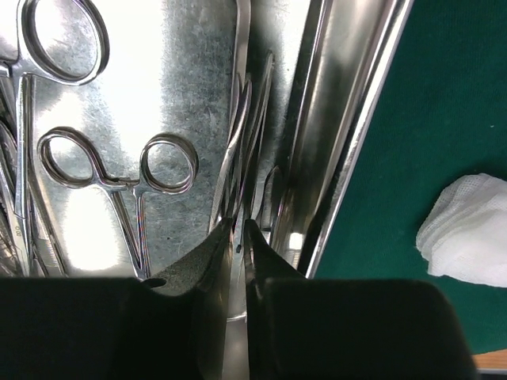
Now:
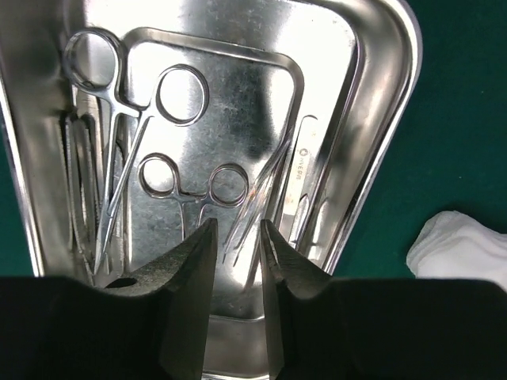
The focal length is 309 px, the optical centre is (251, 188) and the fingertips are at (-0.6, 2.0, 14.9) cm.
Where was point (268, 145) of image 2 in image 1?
[212, 102]
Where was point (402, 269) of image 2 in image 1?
[411, 254]
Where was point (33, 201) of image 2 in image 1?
out of view
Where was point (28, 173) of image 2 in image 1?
out of view
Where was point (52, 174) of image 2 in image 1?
out of view
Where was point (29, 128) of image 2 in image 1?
out of view
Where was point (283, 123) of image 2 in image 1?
[229, 66]
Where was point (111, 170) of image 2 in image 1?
[4, 158]
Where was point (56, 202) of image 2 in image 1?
out of view
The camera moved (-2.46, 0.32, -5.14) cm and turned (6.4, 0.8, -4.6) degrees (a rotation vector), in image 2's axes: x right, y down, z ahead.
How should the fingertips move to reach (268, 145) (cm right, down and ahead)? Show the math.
Match in image 1: (212, 102)
Lens distortion: small
With the camera's turn undone = (212, 102) rotated by (-6.4, -0.8, 4.6) degrees = (214, 135)
Parallax in x = 214 - 268 = -54 px
Pixels from centre = 214 - 251 = -37 px
Depth = (focal length × move right - pixels from centre × move ahead) / parallax = (309 × (-2.46) - (-37) × (-5.14)) / (-54) = (-760.14 - 190.18) / (-54) = -950.32 / (-54) = 17.6 cm
Right of the camera = (x - centre x) × depth / focal length = (268 - 251) × 17.6 / 309 = 1.0 cm
Down from the camera = (y - centre y) × depth / focal length = (145 - 188) × 17.6 / 309 = -2.4 cm
Offset = (right, down, depth) - fingertips = (1.0, -2.4, 17.6) - (-0.6, 2.0, 14.9) = (1.6, -4.4, 2.7) cm
Is that point where the fingertips would close? no
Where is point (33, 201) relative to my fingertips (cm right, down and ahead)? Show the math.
Match in image 1: out of view, so can't triangulate
Estimated depth ≈ 14.8 cm
Right of the camera ≈ -10.6 cm
Down from the camera ≈ 0.7 cm
Offset = (right, down, depth) - fingertips = (-10.6, 0.7, 14.8) - (-0.6, 2.0, 14.9) = (-10.0, -1.3, -0.1) cm
Is that point where the fingertips would close? no
